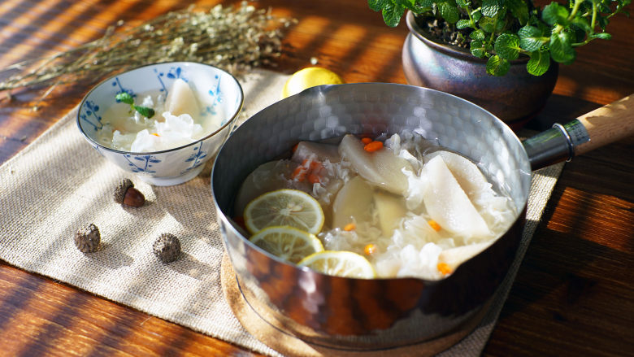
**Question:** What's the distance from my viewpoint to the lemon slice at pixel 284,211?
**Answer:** 52.5 cm.

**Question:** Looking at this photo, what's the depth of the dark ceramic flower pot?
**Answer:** 60.3 cm.

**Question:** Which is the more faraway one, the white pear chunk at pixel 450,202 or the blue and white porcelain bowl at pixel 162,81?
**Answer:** The blue and white porcelain bowl.

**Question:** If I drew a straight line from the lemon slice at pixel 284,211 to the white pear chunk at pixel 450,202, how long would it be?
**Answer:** 10.6 cm.

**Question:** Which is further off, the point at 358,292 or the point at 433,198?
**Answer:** The point at 433,198.

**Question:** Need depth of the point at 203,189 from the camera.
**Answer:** 62.0 cm.

